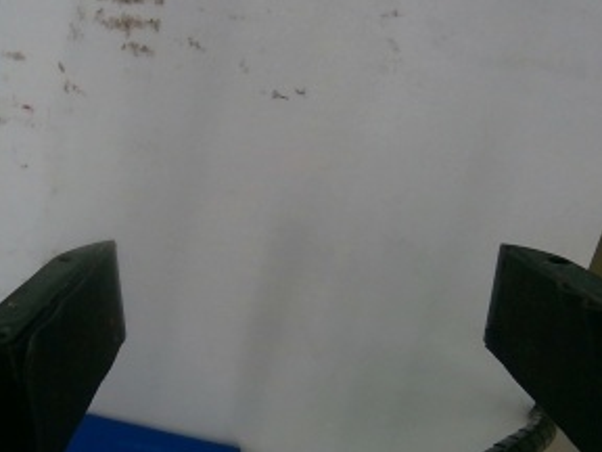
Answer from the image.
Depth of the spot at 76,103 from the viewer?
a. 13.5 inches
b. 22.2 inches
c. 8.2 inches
c. 8.2 inches
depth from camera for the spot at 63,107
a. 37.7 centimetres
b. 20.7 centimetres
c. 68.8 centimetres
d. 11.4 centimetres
b. 20.7 centimetres
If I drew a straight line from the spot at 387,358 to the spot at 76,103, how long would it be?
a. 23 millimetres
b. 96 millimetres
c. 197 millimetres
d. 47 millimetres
c. 197 millimetres
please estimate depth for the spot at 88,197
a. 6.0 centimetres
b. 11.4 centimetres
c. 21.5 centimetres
c. 21.5 centimetres
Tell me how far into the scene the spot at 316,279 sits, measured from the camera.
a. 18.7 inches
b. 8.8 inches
b. 8.8 inches
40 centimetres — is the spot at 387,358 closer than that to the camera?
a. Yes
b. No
a. Yes
